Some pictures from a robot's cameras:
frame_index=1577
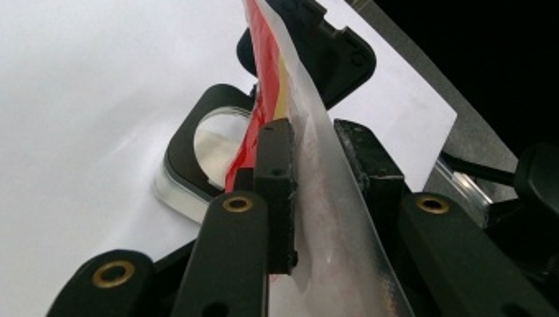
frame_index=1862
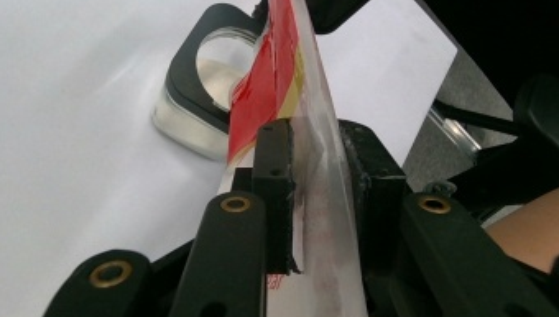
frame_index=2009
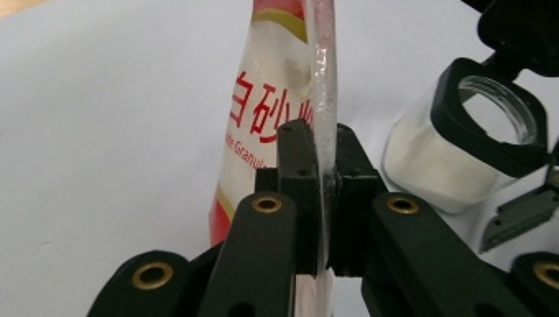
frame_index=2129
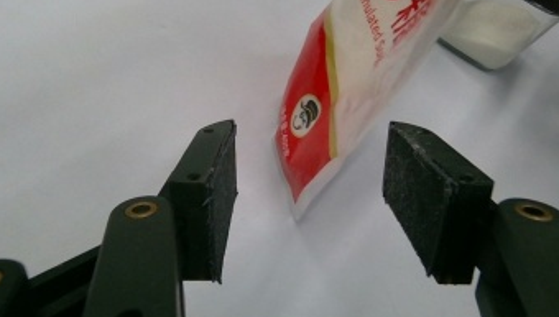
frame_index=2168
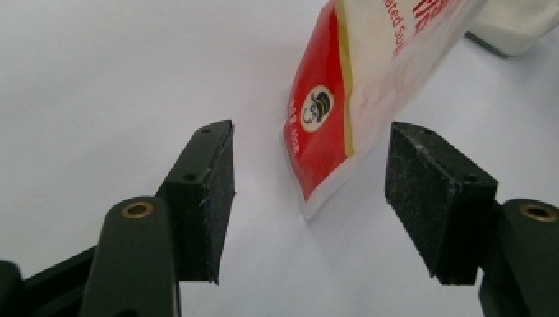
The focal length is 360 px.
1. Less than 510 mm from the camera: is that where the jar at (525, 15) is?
yes
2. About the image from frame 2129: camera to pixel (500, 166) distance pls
approximately 263 mm
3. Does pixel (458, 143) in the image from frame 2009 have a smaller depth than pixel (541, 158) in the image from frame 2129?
yes
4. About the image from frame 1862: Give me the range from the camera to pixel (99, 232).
approximately 238 mm
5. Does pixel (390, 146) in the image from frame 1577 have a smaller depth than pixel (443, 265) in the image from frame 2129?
no
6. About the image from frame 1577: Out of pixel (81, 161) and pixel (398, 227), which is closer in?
pixel (398, 227)
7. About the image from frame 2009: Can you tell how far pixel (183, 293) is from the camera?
approximately 57 mm
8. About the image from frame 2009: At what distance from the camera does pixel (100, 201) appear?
approximately 211 mm
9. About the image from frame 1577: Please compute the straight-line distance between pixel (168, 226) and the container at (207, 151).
approximately 69 mm
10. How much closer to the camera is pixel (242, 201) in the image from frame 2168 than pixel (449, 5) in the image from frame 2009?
263 mm
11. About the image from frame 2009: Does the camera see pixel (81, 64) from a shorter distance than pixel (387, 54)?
yes
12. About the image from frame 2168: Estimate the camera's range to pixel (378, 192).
approximately 205 mm
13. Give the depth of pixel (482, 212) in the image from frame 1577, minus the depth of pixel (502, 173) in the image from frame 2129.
1115 mm
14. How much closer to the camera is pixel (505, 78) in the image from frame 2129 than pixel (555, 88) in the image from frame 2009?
94 mm
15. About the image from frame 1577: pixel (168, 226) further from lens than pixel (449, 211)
yes
